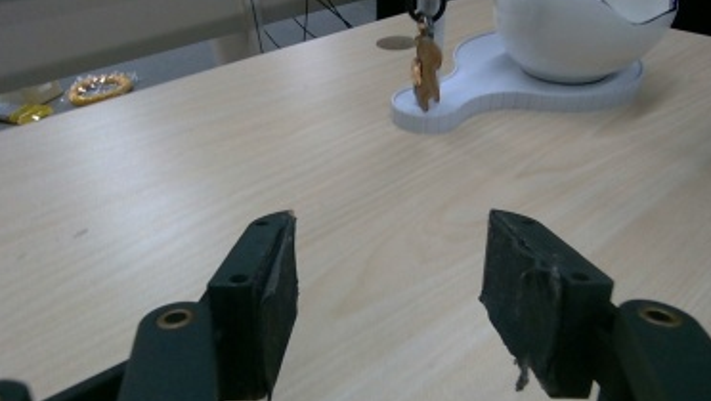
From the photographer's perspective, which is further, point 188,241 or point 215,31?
point 215,31

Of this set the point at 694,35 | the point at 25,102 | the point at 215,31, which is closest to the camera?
the point at 694,35

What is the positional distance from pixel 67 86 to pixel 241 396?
2483 millimetres

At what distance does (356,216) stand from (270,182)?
7.2 centimetres

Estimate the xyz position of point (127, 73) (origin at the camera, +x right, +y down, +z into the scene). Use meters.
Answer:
(-1.166, -0.648, 2.135)

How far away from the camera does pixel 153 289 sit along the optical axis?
0.22 metres

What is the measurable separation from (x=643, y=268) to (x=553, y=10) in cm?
19.6

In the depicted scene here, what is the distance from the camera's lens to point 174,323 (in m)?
0.07

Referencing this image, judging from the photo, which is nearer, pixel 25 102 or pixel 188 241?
pixel 188 241

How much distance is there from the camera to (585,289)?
0.07m

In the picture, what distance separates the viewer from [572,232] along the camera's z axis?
0.778ft

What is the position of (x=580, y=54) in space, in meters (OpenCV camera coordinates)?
(0.170, -0.111, 0.314)

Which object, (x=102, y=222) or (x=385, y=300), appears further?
(x=102, y=222)

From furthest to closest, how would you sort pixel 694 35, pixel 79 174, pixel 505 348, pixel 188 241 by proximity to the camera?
pixel 694 35, pixel 79 174, pixel 188 241, pixel 505 348

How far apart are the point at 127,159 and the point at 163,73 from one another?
7.015 feet

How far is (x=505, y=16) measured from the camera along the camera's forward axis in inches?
13.27

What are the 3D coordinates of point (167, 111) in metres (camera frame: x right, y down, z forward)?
(-0.175, -0.082, 0.388)

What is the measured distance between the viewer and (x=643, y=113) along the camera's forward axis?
13.26 inches

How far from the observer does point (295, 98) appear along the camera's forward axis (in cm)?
39.4

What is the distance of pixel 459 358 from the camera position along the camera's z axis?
0.593ft

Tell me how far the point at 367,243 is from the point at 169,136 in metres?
0.21

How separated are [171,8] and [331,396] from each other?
5.453 feet

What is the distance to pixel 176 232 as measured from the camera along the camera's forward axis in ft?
0.84
